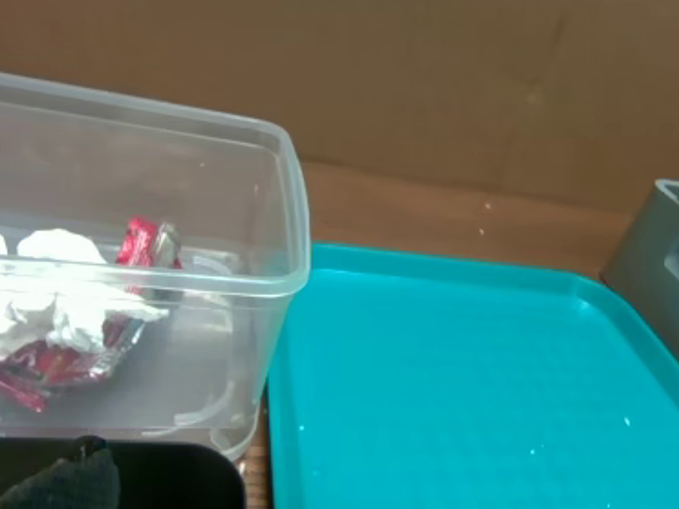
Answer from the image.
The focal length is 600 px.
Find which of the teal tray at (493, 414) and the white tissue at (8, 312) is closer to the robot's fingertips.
white tissue

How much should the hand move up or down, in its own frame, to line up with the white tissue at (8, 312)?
down 4.2 cm

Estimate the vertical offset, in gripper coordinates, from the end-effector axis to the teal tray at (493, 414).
down 17.1 cm

